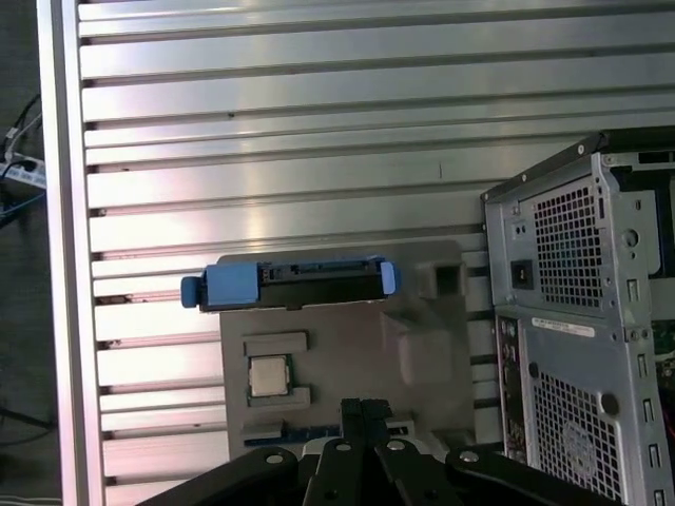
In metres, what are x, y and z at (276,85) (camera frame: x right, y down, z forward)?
(-0.054, -0.159, 0.386)

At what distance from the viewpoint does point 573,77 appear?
1.288ft

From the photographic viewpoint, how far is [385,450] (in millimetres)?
114

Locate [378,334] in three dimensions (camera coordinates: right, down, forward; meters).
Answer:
(0.038, 0.068, 0.370)

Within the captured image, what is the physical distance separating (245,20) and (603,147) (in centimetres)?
32.7

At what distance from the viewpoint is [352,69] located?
389 mm

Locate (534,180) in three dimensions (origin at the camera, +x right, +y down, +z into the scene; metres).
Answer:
(0.138, -0.053, 0.287)

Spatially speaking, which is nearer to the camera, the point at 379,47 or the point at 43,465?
the point at 379,47

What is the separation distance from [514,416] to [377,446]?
271 millimetres

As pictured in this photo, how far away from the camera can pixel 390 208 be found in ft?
1.256

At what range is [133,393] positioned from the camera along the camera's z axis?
372 millimetres

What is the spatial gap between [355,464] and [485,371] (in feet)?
1.009

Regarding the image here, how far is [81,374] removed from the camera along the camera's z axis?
0.372m

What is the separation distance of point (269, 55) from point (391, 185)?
16.6cm

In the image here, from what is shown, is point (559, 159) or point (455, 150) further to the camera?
point (455, 150)

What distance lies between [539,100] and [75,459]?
1.752 ft

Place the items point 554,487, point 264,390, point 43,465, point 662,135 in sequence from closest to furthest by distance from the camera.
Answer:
point 554,487 → point 662,135 → point 264,390 → point 43,465

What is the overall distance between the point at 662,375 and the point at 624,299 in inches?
8.48

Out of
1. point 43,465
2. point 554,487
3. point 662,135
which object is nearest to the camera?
point 554,487

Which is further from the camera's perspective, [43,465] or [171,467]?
[43,465]

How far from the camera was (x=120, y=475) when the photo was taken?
369 millimetres

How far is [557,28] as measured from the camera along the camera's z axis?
0.394m

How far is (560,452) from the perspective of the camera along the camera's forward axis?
278 millimetres
